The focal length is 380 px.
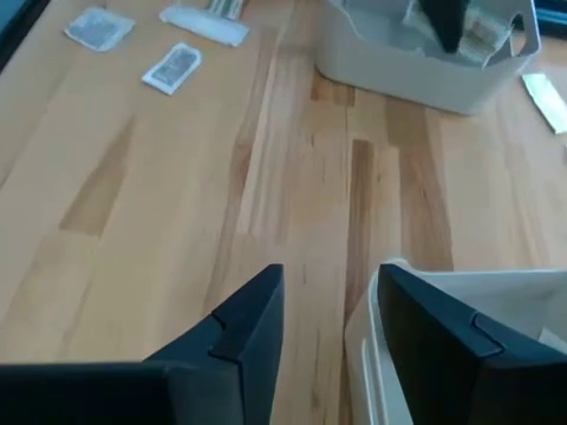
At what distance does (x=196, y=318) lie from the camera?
0.260 meters

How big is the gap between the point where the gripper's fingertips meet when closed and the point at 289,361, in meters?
0.166

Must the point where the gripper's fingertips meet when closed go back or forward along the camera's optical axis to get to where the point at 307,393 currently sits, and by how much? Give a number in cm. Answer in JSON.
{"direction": "forward", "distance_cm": 13.7}

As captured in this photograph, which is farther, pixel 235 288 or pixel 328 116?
pixel 328 116

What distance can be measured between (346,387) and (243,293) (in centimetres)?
19.7

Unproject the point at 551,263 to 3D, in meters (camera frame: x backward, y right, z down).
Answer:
(-0.311, 0.226, 0.043)

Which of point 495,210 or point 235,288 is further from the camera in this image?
point 495,210

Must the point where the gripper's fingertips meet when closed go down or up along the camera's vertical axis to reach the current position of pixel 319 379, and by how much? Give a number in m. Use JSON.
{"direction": "down", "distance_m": 0.091}

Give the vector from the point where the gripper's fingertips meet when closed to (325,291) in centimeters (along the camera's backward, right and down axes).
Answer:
(-17.1, 1.6, 3.9)

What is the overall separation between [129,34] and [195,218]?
0.215 meters

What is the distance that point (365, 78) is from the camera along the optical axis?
0.362 m

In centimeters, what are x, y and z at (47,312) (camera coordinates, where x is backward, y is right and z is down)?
(-25.2, -15.2, 6.5)

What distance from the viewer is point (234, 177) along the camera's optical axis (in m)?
0.316

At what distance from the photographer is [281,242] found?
0.963ft

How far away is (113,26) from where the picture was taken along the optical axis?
382 mm

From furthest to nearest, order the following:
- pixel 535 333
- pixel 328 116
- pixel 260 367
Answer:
pixel 328 116, pixel 535 333, pixel 260 367

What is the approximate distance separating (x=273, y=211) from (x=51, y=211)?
163 mm

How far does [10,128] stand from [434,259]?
35.7 cm

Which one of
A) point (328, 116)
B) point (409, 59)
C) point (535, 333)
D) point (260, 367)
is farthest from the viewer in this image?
point (328, 116)

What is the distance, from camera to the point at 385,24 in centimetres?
42.8

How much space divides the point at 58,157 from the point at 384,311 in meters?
0.300

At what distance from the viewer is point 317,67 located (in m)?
0.380

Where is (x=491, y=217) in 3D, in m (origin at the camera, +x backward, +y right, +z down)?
(-0.326, 0.183, 0.005)

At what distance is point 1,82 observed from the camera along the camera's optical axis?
33.5cm

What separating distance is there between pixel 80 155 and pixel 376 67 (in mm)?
263

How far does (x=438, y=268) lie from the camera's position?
298 millimetres

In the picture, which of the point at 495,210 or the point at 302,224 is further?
the point at 495,210
